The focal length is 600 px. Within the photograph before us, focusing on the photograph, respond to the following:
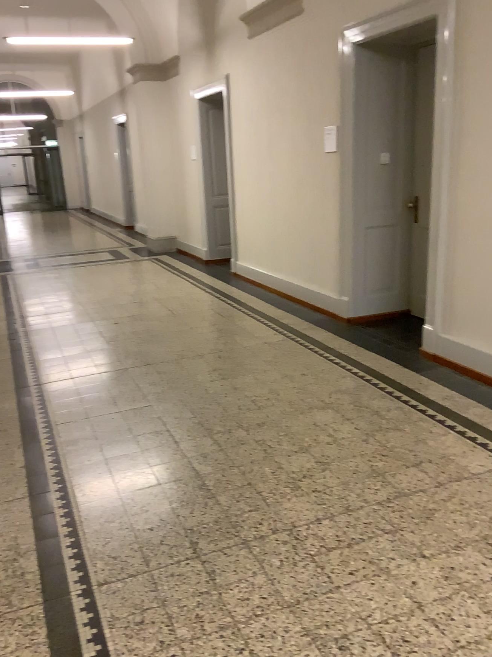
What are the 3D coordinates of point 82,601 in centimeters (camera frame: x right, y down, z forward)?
(-59, 99, 219)

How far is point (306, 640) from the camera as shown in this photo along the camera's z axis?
6.50 feet

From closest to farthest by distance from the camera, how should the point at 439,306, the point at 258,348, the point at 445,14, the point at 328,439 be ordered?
1. the point at 328,439
2. the point at 445,14
3. the point at 439,306
4. the point at 258,348

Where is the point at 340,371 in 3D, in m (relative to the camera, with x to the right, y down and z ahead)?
(0.67, 0.31, 4.30)

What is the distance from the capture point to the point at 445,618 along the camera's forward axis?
2045 mm

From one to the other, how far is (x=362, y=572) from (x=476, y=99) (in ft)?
9.83

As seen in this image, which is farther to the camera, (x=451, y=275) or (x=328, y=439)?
(x=451, y=275)

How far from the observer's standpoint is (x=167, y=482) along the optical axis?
9.81 ft

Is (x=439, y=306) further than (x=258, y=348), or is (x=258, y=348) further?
(x=258, y=348)

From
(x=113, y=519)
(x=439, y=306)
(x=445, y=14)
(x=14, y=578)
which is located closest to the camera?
(x=14, y=578)

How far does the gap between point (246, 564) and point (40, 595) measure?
0.78 meters

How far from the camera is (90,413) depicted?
3.81m

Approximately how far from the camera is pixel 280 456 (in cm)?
318

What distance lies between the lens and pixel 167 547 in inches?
97.6

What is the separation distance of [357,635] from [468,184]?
118 inches

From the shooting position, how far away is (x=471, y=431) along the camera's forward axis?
11.0ft

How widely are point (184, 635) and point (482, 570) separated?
44.3 inches

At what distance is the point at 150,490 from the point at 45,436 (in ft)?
3.12

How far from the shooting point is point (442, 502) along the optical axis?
8.90ft

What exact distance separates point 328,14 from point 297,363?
9.26 feet

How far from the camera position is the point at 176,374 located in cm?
440

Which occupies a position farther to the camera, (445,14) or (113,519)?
(445,14)

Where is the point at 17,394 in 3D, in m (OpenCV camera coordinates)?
(-1.60, 0.46, 4.20)
